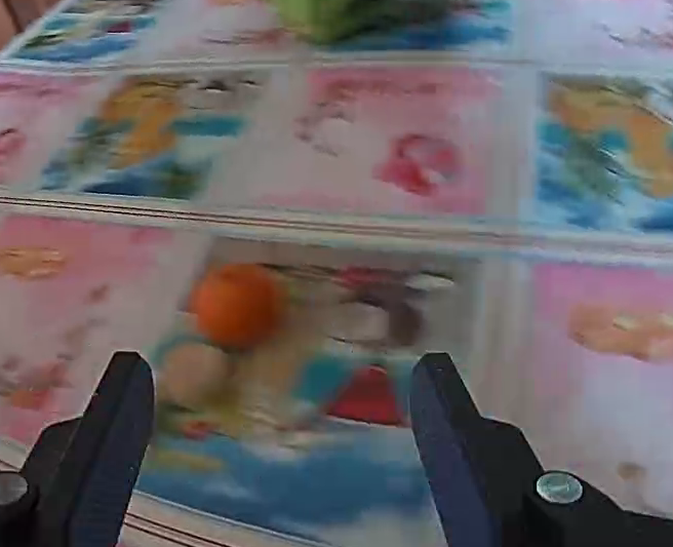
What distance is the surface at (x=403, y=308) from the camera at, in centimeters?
24.9 centimeters.

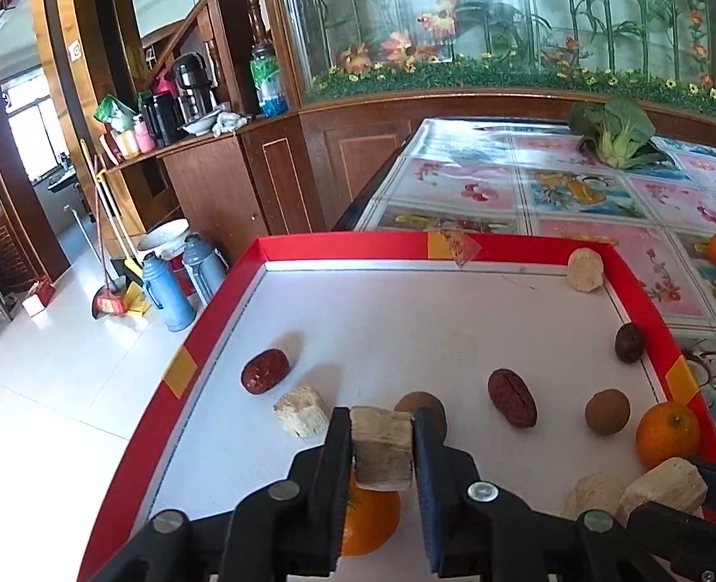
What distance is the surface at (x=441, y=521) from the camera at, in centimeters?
6.7 centimeters.

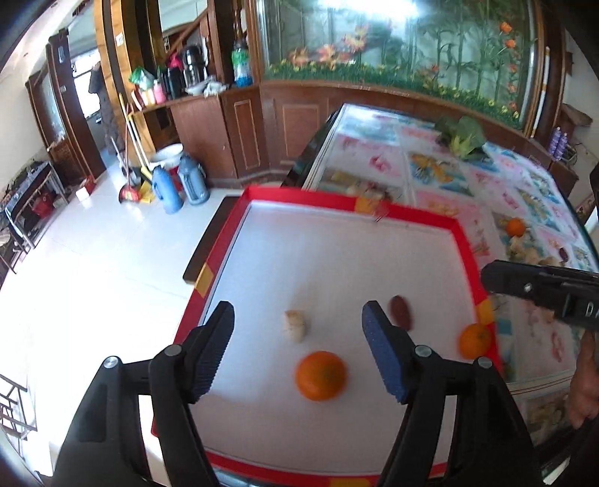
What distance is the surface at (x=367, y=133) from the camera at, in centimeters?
44.9 centimeters.

